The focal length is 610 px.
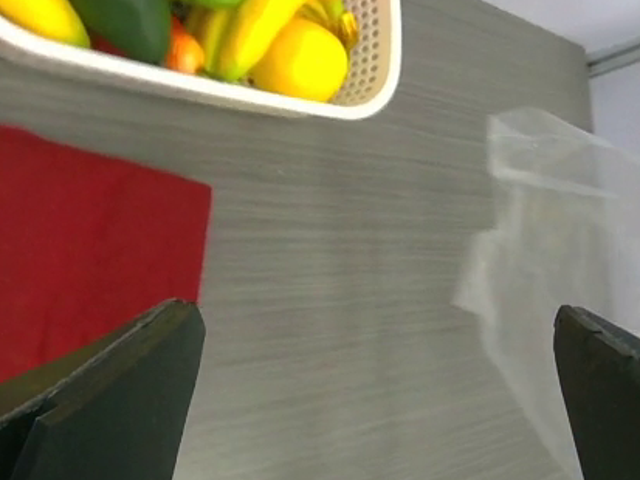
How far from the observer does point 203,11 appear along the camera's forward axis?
449 millimetres

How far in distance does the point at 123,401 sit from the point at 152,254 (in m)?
0.34

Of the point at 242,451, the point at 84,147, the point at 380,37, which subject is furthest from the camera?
the point at 380,37

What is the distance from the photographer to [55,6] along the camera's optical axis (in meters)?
0.37

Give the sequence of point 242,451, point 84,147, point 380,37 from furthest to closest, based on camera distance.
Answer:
point 380,37 > point 242,451 > point 84,147

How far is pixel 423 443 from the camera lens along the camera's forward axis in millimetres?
615

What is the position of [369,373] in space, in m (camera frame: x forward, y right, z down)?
(0.587, 0.049, 0.129)

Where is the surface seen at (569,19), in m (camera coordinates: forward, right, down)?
(0.833, 0.357, -0.317)

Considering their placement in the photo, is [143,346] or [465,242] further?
[465,242]

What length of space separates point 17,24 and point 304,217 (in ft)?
0.90

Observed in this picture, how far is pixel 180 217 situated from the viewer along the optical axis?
0.45 m

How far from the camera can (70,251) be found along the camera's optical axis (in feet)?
1.35

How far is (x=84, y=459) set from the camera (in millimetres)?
95

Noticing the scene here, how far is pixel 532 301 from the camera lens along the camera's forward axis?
75.5 centimetres

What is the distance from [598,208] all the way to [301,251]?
554 mm

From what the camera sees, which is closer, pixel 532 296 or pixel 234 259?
pixel 234 259

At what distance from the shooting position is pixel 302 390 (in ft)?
1.78

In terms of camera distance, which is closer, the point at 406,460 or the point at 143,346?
the point at 143,346

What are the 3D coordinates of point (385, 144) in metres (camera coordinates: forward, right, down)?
(0.639, 0.070, -0.101)

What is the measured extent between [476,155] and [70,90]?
0.46m

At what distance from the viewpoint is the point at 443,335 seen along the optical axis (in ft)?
2.14

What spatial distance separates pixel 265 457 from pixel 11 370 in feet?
0.70

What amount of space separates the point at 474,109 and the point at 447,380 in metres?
0.33
